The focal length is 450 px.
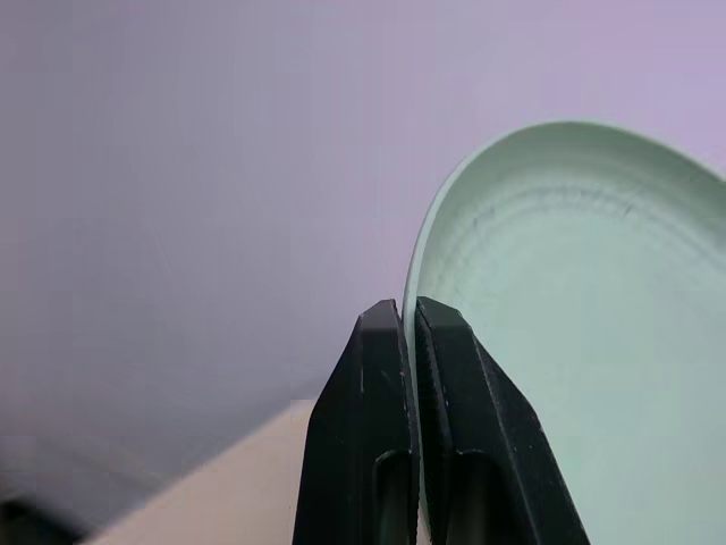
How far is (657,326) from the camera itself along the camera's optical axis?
150mm

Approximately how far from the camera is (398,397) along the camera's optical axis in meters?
0.066

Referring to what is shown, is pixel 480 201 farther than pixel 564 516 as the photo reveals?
Yes

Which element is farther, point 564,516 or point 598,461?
point 598,461

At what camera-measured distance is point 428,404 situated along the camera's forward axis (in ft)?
0.231

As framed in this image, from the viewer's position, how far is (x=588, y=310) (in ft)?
0.471

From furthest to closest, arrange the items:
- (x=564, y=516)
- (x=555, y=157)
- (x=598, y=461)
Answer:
(x=555, y=157) > (x=598, y=461) > (x=564, y=516)

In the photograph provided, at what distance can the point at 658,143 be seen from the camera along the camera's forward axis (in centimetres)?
16.0

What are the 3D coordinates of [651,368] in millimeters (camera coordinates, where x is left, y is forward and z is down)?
(-92, 140, 30)

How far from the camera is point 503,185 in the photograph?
14.0 cm

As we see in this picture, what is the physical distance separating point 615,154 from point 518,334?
0.261 feet

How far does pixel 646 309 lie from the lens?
15.3 cm

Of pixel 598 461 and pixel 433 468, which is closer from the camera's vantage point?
pixel 433 468

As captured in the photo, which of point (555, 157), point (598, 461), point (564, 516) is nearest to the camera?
point (564, 516)

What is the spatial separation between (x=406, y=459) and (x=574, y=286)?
108mm

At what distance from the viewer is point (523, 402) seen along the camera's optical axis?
69 millimetres

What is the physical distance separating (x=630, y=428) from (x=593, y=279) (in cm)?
4.8

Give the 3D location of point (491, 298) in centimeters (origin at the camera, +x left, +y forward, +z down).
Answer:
(-3.8, 13.2, 0.7)

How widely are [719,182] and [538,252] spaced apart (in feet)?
0.272

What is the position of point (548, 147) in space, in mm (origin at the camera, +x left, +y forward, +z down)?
(-61, 145, -41)

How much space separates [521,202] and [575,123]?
0.033 metres

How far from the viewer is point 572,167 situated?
0.504 feet
